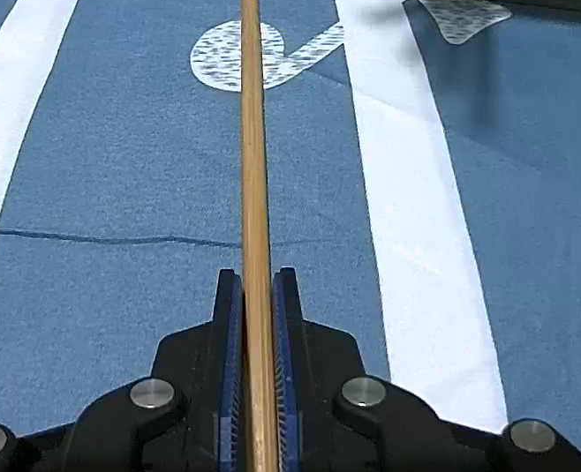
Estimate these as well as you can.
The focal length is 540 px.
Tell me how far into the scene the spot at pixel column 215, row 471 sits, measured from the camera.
Approximately 2.7 inches

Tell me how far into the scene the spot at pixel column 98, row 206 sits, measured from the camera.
Approximately 5.7 inches

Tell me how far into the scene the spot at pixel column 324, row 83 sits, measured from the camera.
Approximately 6.8 inches

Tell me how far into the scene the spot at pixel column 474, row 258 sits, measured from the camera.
Approximately 5.7 inches

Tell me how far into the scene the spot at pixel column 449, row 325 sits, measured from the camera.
Approximately 5.3 inches

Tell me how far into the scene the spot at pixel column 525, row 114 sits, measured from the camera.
Approximately 6.8 inches

